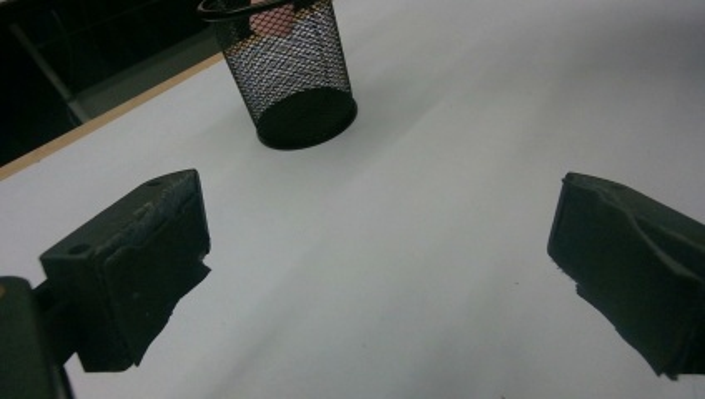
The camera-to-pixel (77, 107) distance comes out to 1348 millimeters.
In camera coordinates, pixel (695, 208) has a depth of 163 millimeters.
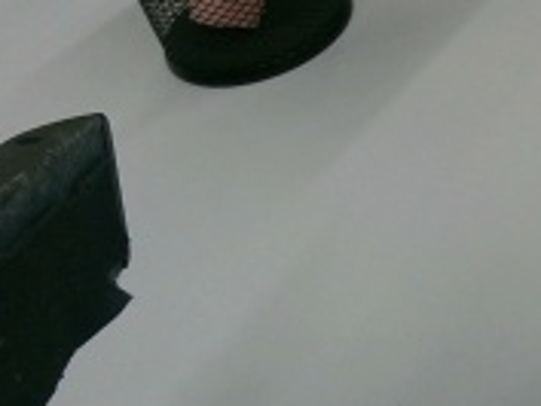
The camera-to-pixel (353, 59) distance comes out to 253 millimeters.
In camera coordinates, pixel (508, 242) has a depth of 171 millimeters.
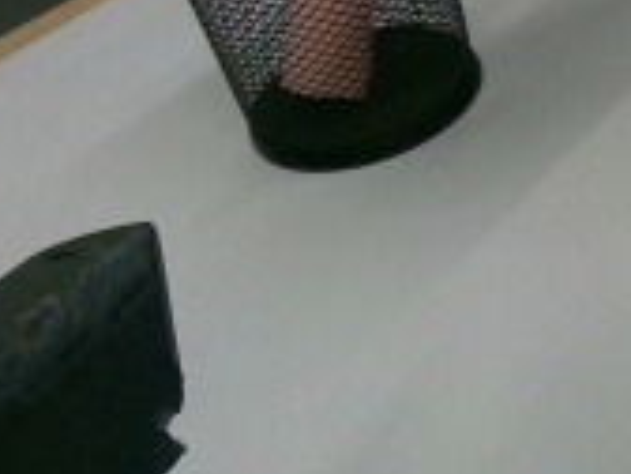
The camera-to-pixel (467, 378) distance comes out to 182 millimeters.
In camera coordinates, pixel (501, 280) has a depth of 202 millimeters.
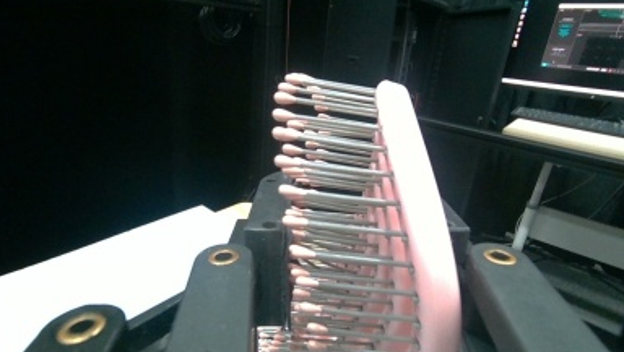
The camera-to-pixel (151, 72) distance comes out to 1116 millimeters.
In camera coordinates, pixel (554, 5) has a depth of 1224 millimeters.
